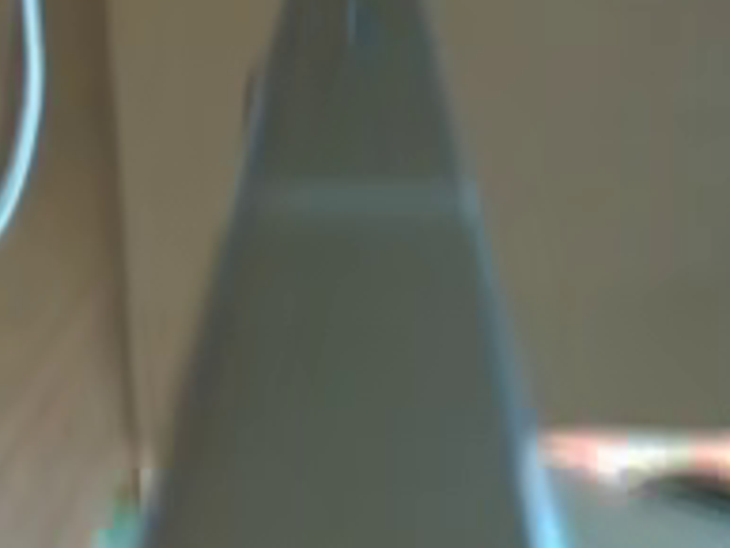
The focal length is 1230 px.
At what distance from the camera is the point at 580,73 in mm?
954

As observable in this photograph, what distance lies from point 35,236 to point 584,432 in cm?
51.7

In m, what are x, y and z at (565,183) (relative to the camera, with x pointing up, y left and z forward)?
(0.073, -0.160, 0.983)

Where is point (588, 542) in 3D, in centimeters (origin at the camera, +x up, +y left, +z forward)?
(-2.9, -2.4, 13.5)

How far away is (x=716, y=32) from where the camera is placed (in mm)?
948

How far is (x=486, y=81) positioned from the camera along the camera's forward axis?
955 mm

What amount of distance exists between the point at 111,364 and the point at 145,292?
8.4cm

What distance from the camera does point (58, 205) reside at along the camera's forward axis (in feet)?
2.648

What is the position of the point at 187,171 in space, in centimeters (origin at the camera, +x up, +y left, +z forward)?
(8.3, 14.3, 98.6)

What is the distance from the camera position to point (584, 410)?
3.442 ft

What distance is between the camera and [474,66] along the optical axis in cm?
95.2

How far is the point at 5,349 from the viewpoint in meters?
0.697

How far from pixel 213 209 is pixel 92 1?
193mm

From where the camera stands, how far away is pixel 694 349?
3.401 ft

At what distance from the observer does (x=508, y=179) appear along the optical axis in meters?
0.982
